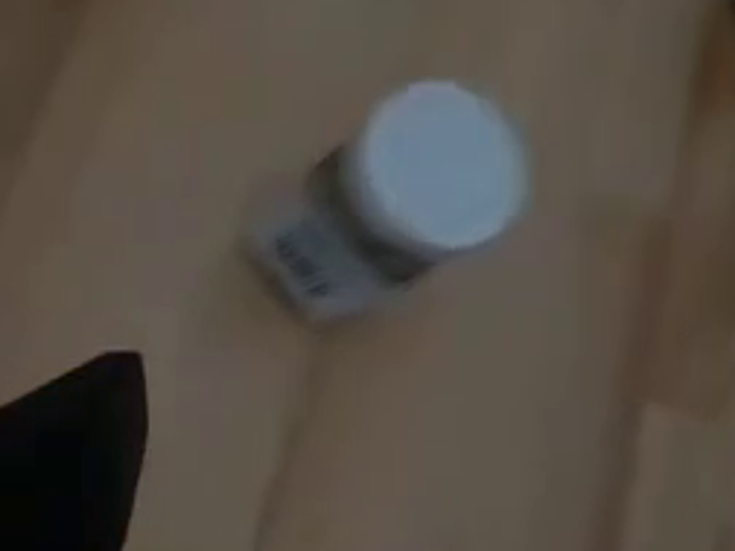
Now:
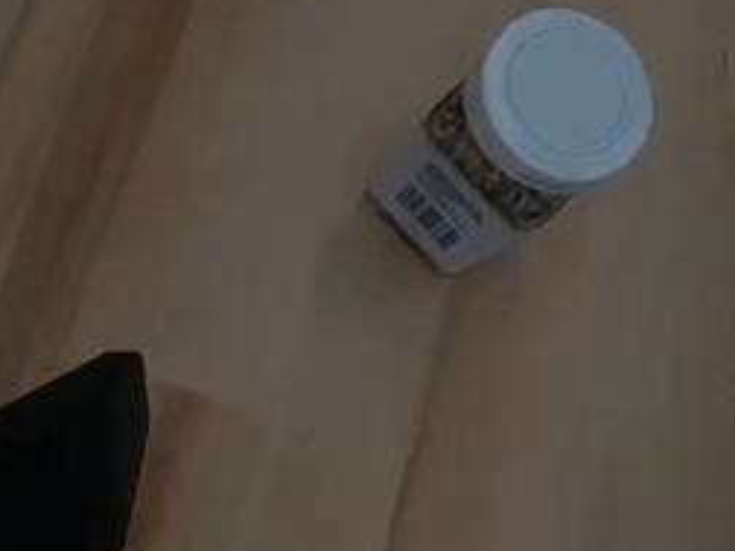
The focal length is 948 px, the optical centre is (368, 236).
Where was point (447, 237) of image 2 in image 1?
[318, 289]
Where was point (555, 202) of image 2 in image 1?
[427, 265]
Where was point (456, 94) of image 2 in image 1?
[336, 155]
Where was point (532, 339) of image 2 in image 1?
[392, 392]
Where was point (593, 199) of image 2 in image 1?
[461, 265]
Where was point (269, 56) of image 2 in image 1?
[151, 96]
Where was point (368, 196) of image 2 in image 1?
[241, 245]
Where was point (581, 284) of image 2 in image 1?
[442, 340]
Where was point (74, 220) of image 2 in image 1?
out of view
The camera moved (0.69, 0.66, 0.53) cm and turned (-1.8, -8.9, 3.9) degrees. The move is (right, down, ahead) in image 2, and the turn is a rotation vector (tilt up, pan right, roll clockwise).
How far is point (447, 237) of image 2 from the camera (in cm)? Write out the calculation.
Same point in image 1: (318, 289)
Lens distortion: small
Corrected for the turn = (318, 289) rotated by (1.8, 8.9, -3.9) degrees = (468, 258)
Parallax in x = 468 - 447 = 21 px
Pixels from centre = 468 - 368 = 100 px
Depth = (focal length × move right - pixels from centre × move ahead) / parallax = (948 × 0.69 - 100 × 0.53) / 21 = (654.12 - 53) / 21 = 601.12 / 21 = 28.6 cm
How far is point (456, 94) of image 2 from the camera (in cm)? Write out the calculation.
Same point in image 1: (336, 155)
Lens distortion: small
Corrected for the turn = (336, 155) rotated by (1.8, 8.9, -3.9) degrees = (477, 122)
Parallax in y = 122 - 94 = 28 px
Pixels from centre = 122 - 236 = -114 px
Depth = (focal length × move down - pixels from centre × move ahead) / parallax = (948 × 0.66 - (-114) × 0.53) / 28 = (625.68 - (-60.42)) / 28 = 686.1 / 28 = 24.5 cm
